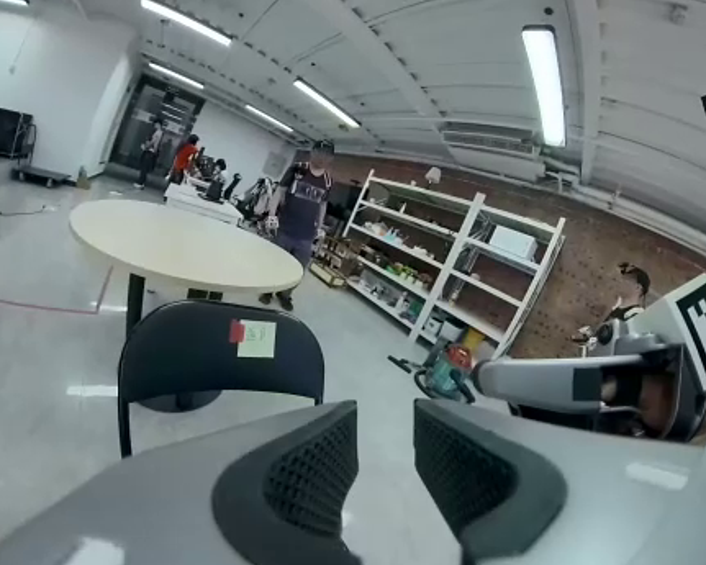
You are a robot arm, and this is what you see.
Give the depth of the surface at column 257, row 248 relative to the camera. Around 122.8 centimetres
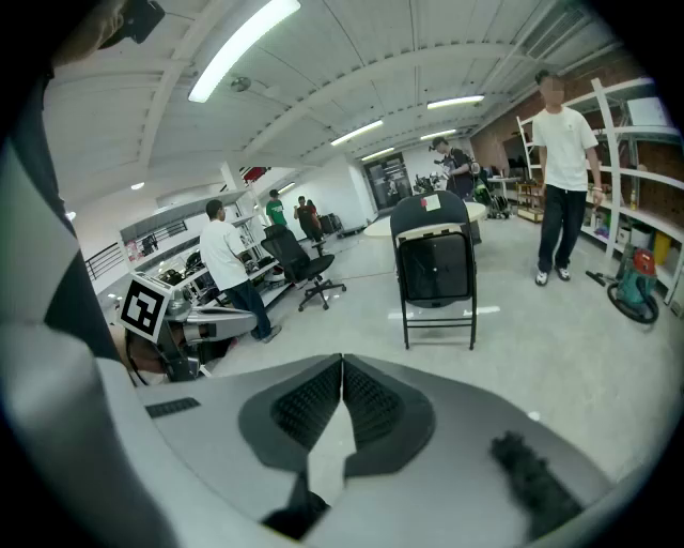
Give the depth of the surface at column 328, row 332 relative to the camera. Around 152.9 centimetres
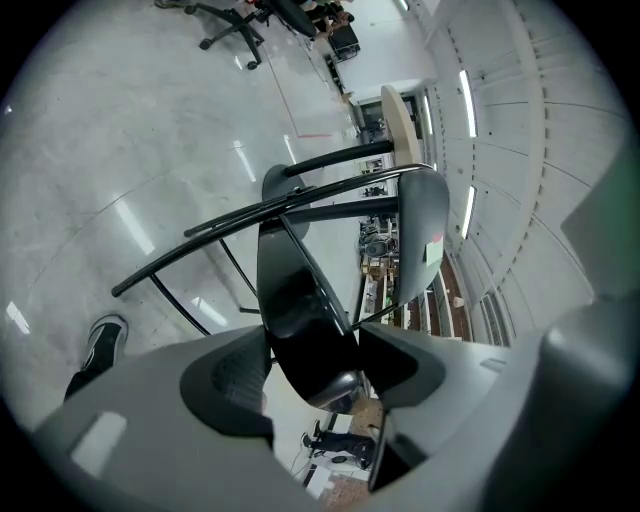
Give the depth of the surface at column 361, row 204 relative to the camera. Around 65.8 centimetres
